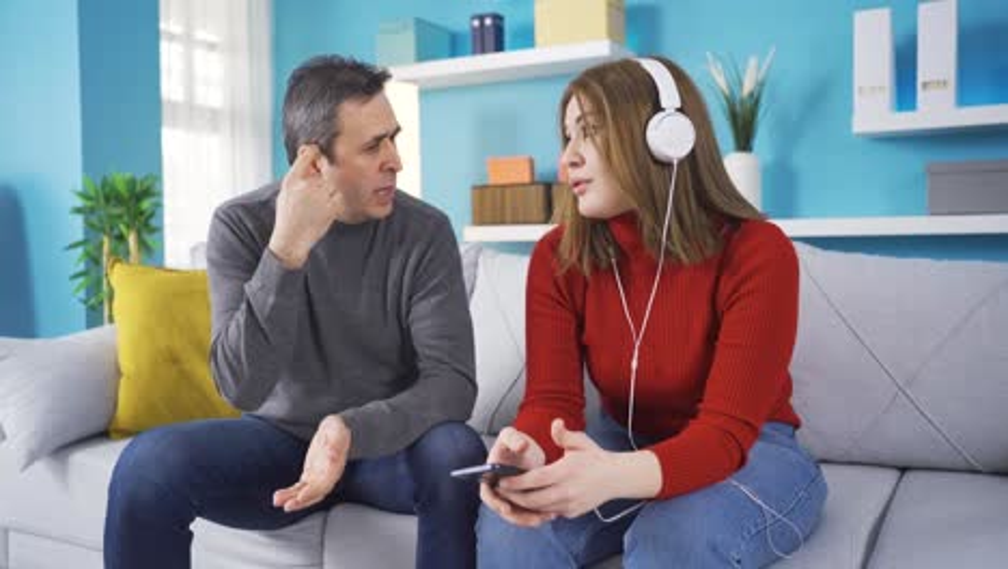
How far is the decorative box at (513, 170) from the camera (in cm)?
370.3
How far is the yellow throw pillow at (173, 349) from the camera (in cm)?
188.8
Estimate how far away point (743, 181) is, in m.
3.27
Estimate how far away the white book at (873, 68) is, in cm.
306.1
